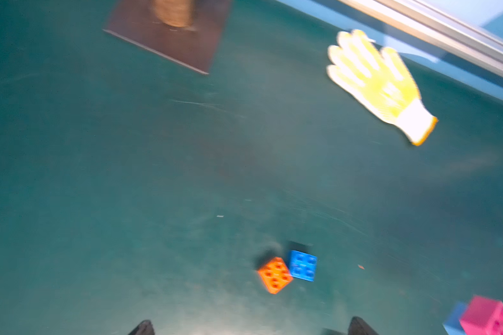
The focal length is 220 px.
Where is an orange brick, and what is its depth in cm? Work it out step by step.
Location: (275, 275)
Edge pixels: (268, 262), (282, 287)
Span in pixels = √((282 − 268)² + (287 − 262)²) = 29 px
Actual span ≈ 3.5 cm
Depth = focal length × actual span / span in pixels = 220 × 3.5 / 29 = 26.6 cm
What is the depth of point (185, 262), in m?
0.266
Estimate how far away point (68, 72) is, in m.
0.275
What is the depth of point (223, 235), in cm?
28.2
